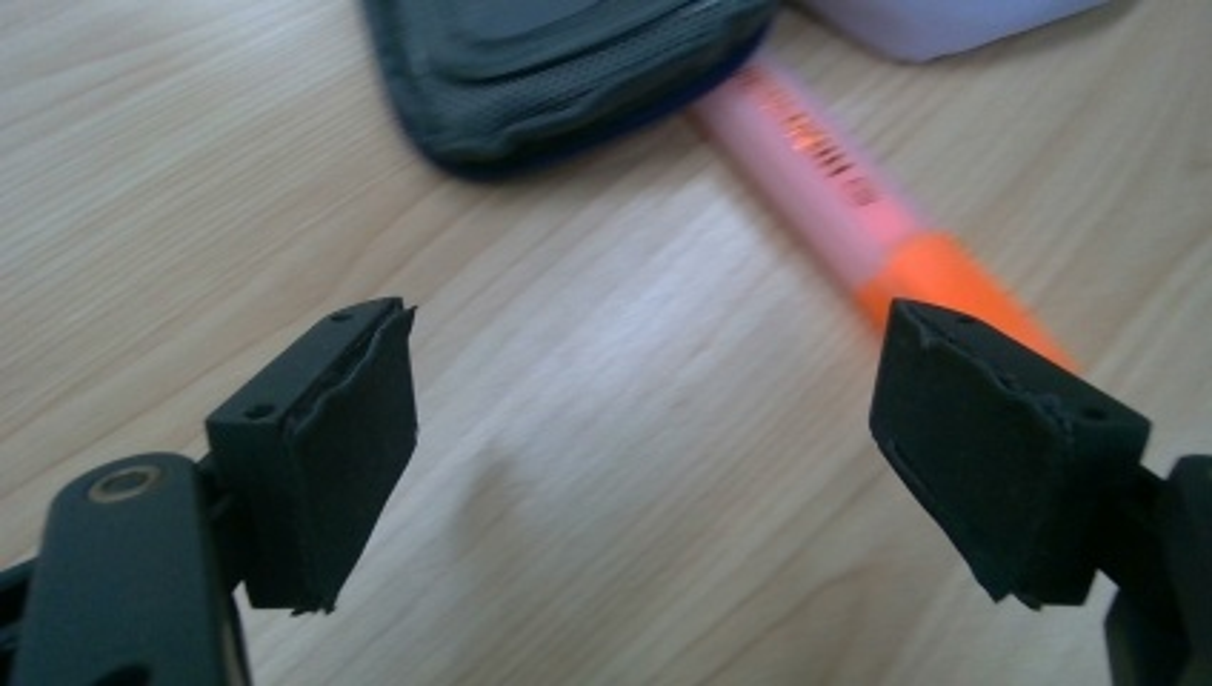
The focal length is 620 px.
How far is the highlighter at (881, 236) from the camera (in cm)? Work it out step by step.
Physical size ≈ 2.3 cm
Edges: (836, 282), (911, 207)
Size in pixels = √((911 − 836)² + (282 − 207)²) = 106 px
Depth = focal length × physical size ÷ size in pixels = 620 × 2.3 ÷ 106 = 13.5 cm
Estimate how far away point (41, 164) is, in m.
0.160
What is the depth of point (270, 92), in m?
0.169
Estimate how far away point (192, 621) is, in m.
0.050
